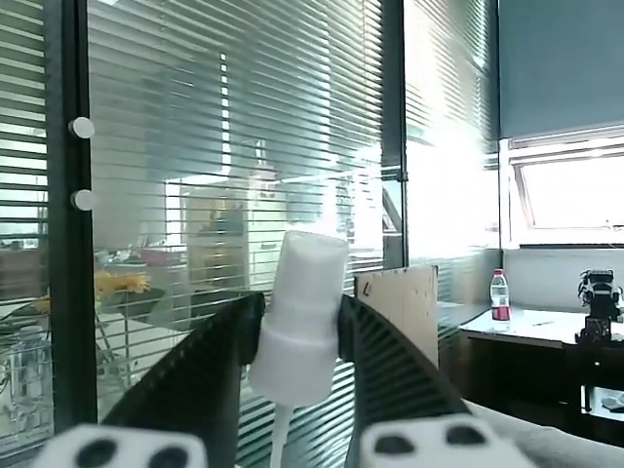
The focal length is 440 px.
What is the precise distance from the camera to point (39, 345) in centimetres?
62.5

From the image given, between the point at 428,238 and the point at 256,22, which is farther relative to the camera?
the point at 428,238

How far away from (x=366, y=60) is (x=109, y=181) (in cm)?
78.5

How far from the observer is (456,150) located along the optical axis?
1.650m

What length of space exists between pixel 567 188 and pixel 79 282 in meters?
1.999

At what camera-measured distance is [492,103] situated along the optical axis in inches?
76.36

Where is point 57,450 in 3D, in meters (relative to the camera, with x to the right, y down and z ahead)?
(-0.041, 0.034, 0.069)

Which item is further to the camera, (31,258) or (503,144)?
(503,144)

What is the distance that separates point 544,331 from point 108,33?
151.5cm

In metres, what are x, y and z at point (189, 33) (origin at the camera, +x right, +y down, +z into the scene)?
(-0.230, -0.350, 0.769)

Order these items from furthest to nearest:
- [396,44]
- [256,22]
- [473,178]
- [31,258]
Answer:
1. [473,178]
2. [396,44]
3. [256,22]
4. [31,258]

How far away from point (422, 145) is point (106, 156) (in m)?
1.033

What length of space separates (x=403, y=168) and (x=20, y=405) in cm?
108.6

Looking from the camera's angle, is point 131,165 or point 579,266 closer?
point 131,165

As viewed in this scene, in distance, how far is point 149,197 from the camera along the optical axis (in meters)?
0.723

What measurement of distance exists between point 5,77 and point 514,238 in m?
1.990

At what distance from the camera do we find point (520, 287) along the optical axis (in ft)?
6.525

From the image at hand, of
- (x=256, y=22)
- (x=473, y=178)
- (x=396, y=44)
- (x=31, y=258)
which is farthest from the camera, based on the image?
(x=473, y=178)

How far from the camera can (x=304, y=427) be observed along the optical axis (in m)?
1.009

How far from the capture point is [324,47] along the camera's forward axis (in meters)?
1.057

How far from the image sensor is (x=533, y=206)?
2.056 meters

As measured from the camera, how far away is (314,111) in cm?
103.2

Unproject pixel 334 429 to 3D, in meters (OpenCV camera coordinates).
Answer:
(0.032, 0.478, 1.079)
